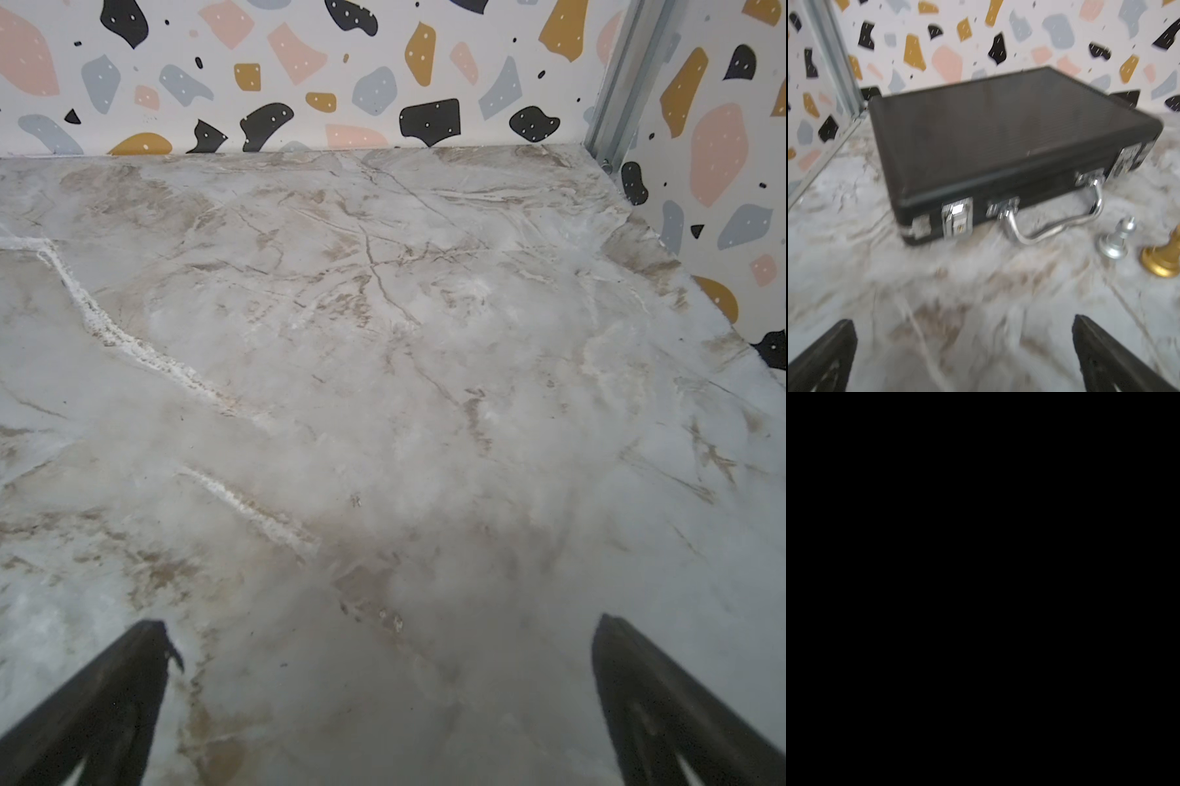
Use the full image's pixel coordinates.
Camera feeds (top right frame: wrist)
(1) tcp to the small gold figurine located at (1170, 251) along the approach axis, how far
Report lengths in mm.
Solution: ~82 millimeters
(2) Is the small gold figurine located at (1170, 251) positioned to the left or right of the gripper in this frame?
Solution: Right
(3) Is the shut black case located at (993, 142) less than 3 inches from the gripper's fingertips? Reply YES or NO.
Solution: NO
